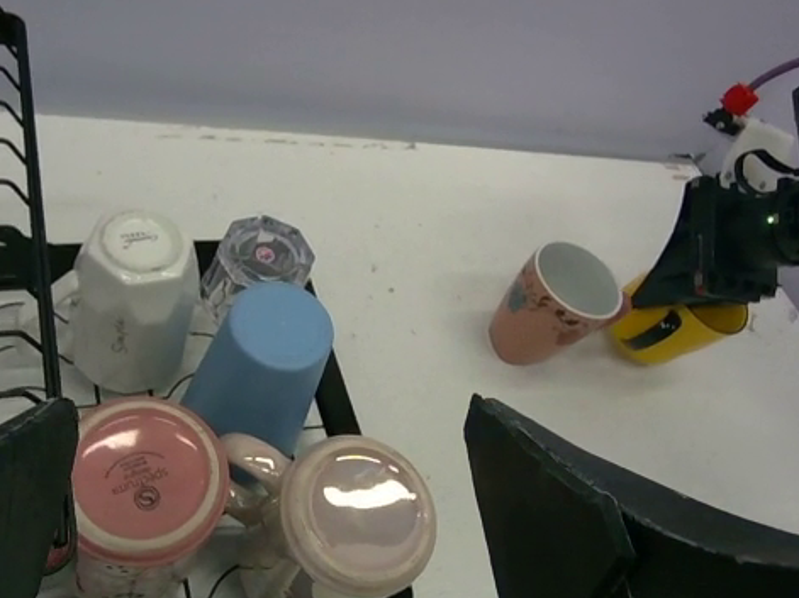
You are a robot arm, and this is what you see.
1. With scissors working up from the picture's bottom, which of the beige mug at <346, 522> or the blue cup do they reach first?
The beige mug.
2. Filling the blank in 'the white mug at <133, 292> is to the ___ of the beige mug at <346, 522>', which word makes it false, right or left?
Right.
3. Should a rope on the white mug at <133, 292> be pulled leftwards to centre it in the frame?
No.
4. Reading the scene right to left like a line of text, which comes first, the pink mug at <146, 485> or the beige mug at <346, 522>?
The beige mug.
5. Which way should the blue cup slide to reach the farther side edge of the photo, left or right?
Right.
